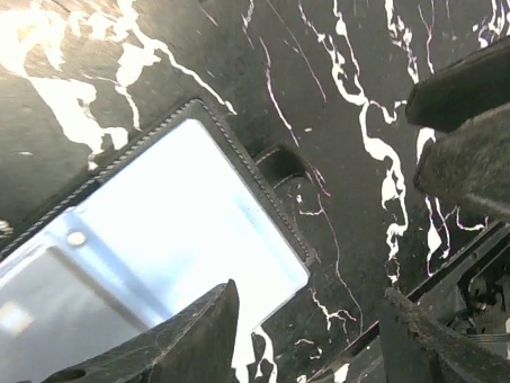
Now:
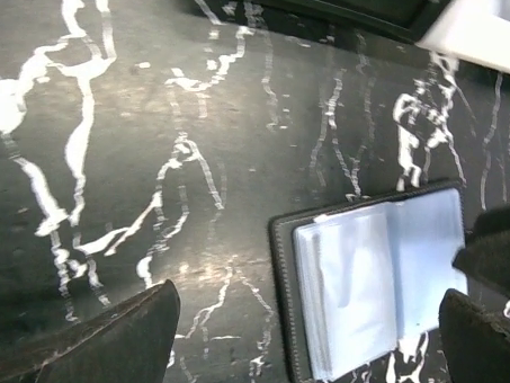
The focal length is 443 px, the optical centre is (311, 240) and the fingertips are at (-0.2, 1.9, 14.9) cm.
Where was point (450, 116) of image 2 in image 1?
[144, 12]
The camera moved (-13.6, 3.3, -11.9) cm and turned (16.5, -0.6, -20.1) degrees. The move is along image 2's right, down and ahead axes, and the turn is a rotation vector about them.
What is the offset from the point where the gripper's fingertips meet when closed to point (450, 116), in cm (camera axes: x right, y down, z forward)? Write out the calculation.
Same point in image 1: (144, 12)
Lens distortion: small
Without the rotation = (144, 12) rotated by (-16.5, 0.6, 20.1) degrees = (225, 118)
Parallax in x = 225 − 450 = -225 px
Pixels from centre = 225 − 311 = -86 px
Depth = (focal length × move right − pixels from centre × move ahead) ÷ parallax = (443 × (-13.6) − (-86) × (-11.9)) ÷ (-225) = (-6024.8 − 1023.4) ÷ (-225) = -7048.2 ÷ (-225) = 31.3 cm
Right of the camera = (x − centre x) × depth ÷ focal length = (450 − 311) × 31.3 ÷ 443 = 9.8 cm
Down from the camera = (y − centre y) × depth ÷ focal length = (116 − 240) × 31.3 ÷ 443 = -8.8 cm
From the fingertips = (right, down, depth) − fingertips = (9.8, -8.8, 31.3) − (-0.2, 1.9, 14.9) = (10.0, -10.7, 16.4) cm
Between the fingers? no
